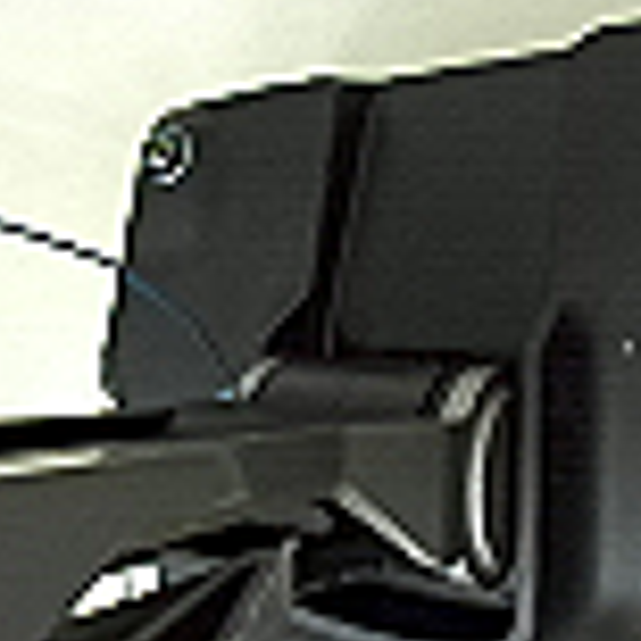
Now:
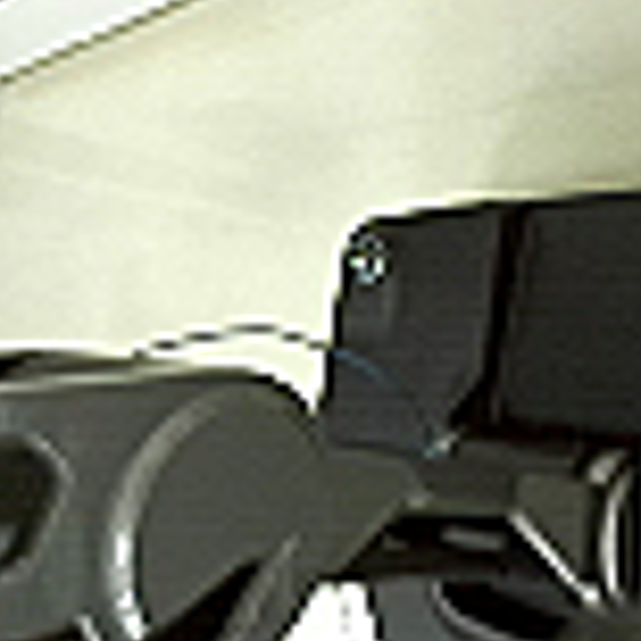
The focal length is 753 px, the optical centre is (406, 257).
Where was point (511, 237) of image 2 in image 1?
[352, 123]
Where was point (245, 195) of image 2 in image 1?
[39, 109]
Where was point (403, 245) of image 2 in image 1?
[212, 135]
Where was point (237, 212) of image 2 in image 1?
[29, 130]
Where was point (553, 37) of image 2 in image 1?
out of view
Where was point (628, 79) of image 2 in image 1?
out of view
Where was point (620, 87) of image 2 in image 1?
out of view
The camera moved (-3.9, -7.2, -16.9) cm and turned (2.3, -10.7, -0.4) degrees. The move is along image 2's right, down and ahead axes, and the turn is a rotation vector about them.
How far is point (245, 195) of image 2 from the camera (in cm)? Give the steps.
Match in image 1: (39, 109)
Lens distortion: small
Without the rotation = (39, 109) rotated by (-2.3, 10.7, 0.4) degrees = (203, 147)
Parallax in y = 147 - 195 = -48 px
Pixels from centre = 147 - 257 = -110 px
Depth = (focal length * move down - pixels from centre * move ahead) / parallax = (753 * (-7.2) - (-110) * (-16.9)) / (-48) = (-5421.6 - 1859) / (-48) = -7280.6 / (-48) = 151.7 cm
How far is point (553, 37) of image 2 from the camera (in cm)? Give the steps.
Match in image 1: out of view, so can't triangulate
Estimated depth ≈ 108.1 cm
